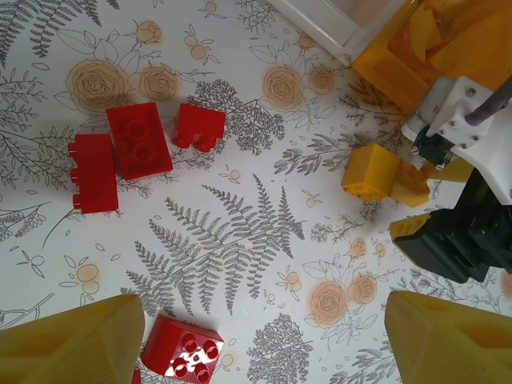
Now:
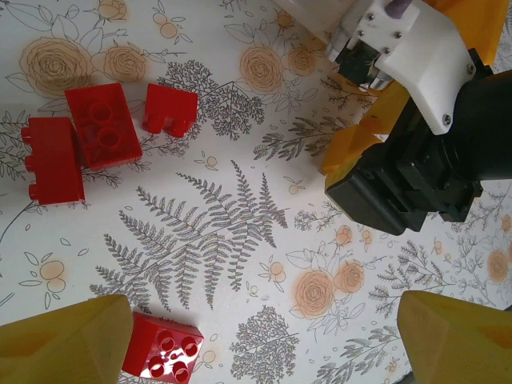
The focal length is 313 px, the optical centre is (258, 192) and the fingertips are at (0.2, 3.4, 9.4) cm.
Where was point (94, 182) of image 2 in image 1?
[127, 192]
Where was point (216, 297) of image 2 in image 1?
[235, 303]
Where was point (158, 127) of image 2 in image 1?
[188, 143]
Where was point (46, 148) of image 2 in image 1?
[89, 162]
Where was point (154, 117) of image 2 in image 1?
[185, 133]
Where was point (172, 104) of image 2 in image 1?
[201, 122]
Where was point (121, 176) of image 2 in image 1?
[151, 187]
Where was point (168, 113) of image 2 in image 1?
[197, 130]
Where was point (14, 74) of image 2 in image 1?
[60, 93]
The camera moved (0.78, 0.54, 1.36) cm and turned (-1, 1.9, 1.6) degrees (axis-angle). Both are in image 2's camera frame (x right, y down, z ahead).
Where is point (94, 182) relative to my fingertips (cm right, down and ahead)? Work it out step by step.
Match in image 1: (127, 192)
Lens distortion: small
Without the rotation = (127, 192) rotated by (1, -1.9, -1.6) degrees = (115, 190)
Disparity in x = 115 - 94 = 21 px
Pixels from centre = 115 - 258 = -143 px
Depth = (focal length · move right - pixels from centre · move ahead) / disparity = (313 · 0.78 - (-143) · 1.36) / 21 = (244.14 - (-194.48)) / 21 = 438.62 / 21 = 20.9 cm
Right of the camera ≈ -11.1 cm
Down from the camera ≈ -0.7 cm
From the fingertips = (right, down, depth) - fingertips = (-11.1, -0.7, 20.9) - (0.2, 3.4, 9.4) = (-11.3, -4.1, 11.5) cm
Would closing now pinch that exact spot? no
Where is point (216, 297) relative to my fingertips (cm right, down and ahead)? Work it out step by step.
Match in image 1: (235, 303)
Lens distortion: small
Without the rotation = (235, 303) rotated by (1, -1.9, -1.6) degrees = (228, 298)
Disparity in x = 228 - 216 = 12 px
Pixels from centre = 228 - 258 = -30 px
Depth = (focal length · move right - pixels from centre · move ahead) / disparity = (313 · 0.78 - (-30) · 1.36) / 12 = (244.14 - (-40.8)) / 12 = 284.94 / 12 = 23.7 cm
Right of the camera = (x - centre x) · depth / focal length = (216 - 258) · 23.7 / 313 = -3.2 cm
Down from the camera = (y - centre y) · depth / focal length = (297 - 192) · 23.7 / 313 = 8.0 cm
From the fingertips = (right, down, depth) - fingertips = (-3.2, 8.0, 23.7) - (0.2, 3.4, 9.4) = (-3.4, 4.6, 14.3) cm
Would closing now pinch that exact spot? no
